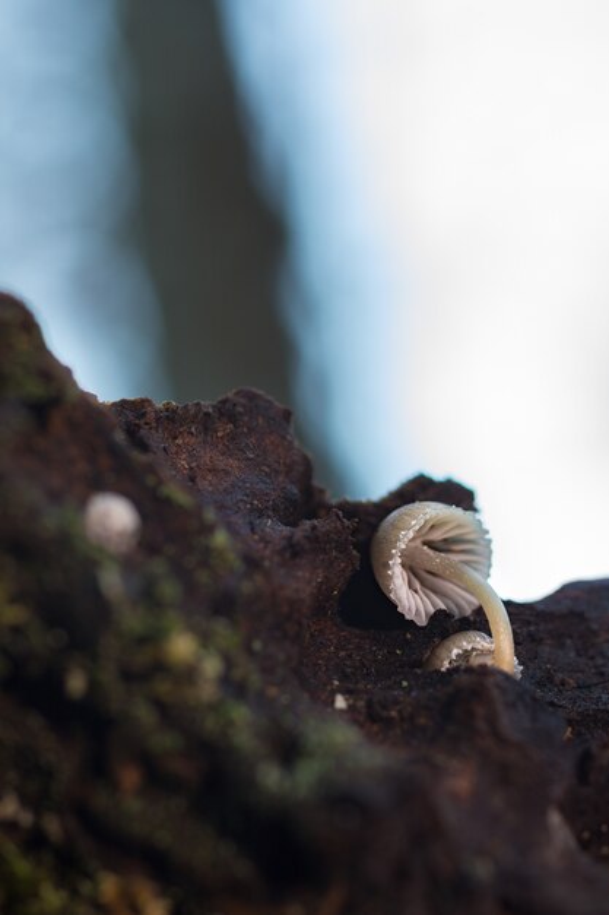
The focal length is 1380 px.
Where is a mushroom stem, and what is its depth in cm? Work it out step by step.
Pixel: (479, 594)
Opposite edges: (424, 544), (513, 674)
Size in pixels = √((513 − 424)² + (674 − 544)²) = 158 px
Real size ≈ 1.1 cm
Distance = focal length × real size / size in pixels = 1380 × 1.1 / 158 = 9.6 cm
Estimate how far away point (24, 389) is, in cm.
6.9
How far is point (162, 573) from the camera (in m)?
0.07
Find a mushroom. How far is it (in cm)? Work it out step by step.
Pixel: (443, 573)
Opposite edges: (395, 510), (517, 671)
Size in pixels = √((517 − 395)² + (671 − 510)²) = 202 px
Real size ≈ 1.4 cm
Distance = focal length × real size / size in pixels = 1380 × 1.4 / 202 = 9.6 cm
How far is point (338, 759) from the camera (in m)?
0.07
